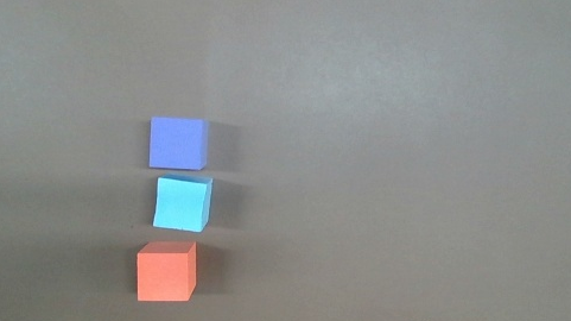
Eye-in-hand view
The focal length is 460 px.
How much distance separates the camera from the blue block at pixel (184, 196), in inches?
approximately 21.9in
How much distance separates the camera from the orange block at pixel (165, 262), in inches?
approximately 22.2in
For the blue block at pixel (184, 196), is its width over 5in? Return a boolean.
false
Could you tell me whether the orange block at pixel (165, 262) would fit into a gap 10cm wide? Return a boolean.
true
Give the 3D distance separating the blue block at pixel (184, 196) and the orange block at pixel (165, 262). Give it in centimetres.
approximately 8.5cm
